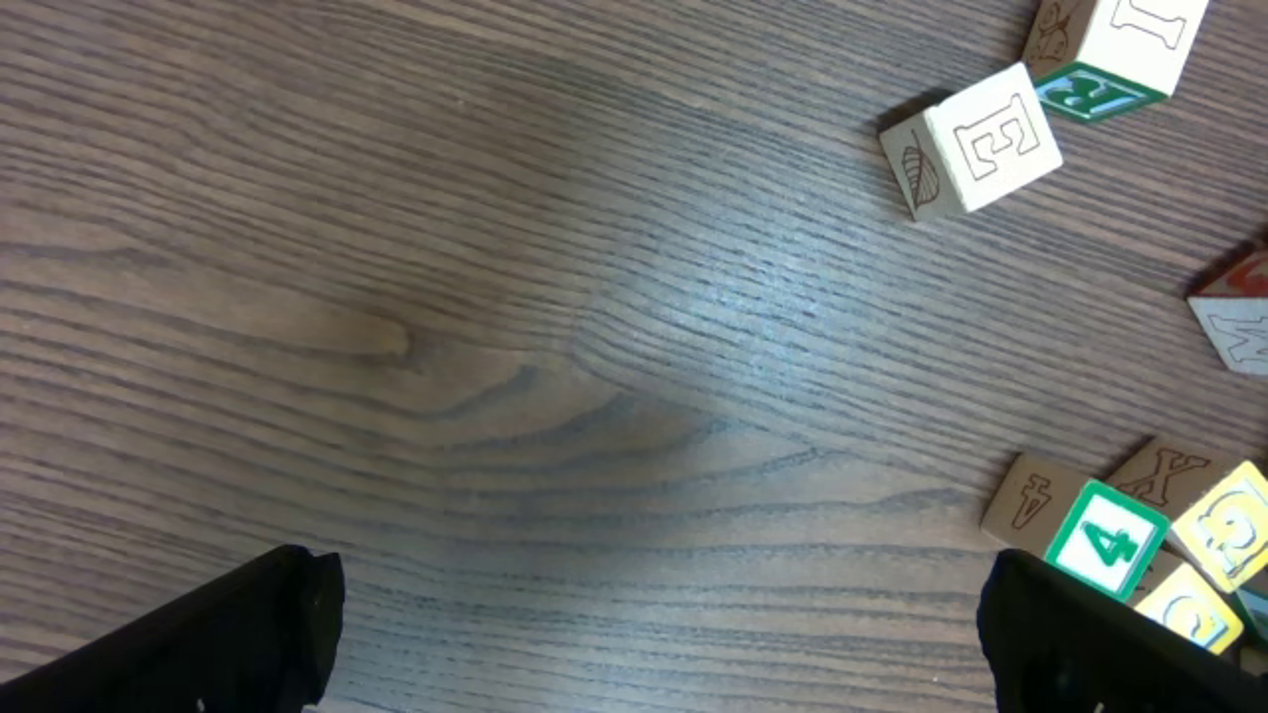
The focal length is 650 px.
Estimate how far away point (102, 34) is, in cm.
18.2
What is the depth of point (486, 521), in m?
0.20
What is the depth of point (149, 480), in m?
0.19
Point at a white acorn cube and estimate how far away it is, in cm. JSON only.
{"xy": [971, 149], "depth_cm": 17.2}
